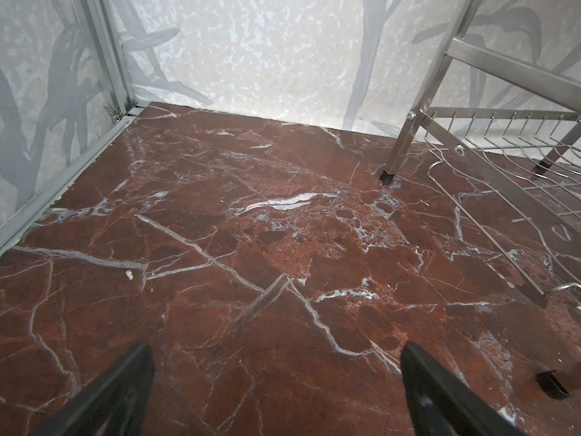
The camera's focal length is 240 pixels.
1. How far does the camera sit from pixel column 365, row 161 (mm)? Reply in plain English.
The camera is separated from pixel column 365, row 161 by 360 millimeters.
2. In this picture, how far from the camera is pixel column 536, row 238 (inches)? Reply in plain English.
Measured from the camera, pixel column 536, row 238 is 11.8 inches away.
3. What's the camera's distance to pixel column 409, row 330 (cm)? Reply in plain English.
From where the picture was taken, pixel column 409, row 330 is about 19.6 centimeters away.
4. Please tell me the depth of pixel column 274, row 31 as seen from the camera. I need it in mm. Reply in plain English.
In this image, the depth of pixel column 274, row 31 is roughly 358 millimeters.
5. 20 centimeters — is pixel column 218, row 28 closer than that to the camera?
No.
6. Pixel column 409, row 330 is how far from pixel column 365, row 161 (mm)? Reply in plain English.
The estimated distance from pixel column 409, row 330 to pixel column 365, row 161 is 229 millimeters.
